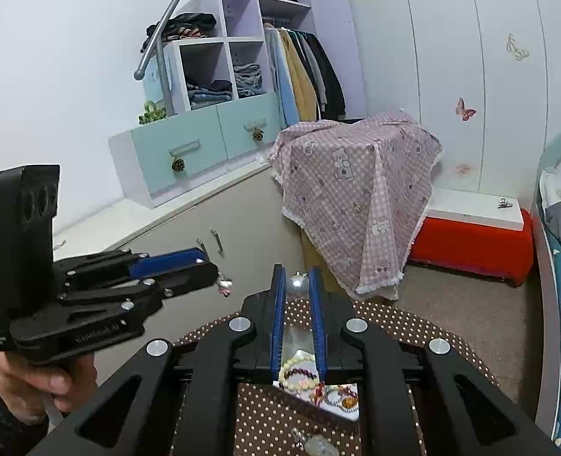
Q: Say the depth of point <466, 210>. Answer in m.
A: approximately 1.152 meters
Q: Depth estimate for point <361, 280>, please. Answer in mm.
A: approximately 1010 millimeters
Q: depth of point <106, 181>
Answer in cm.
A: approximately 104.4 centimeters
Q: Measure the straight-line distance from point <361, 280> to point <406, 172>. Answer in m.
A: approximately 0.527 meters
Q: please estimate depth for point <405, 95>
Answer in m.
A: approximately 1.286 meters
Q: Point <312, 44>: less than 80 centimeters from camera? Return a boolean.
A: false
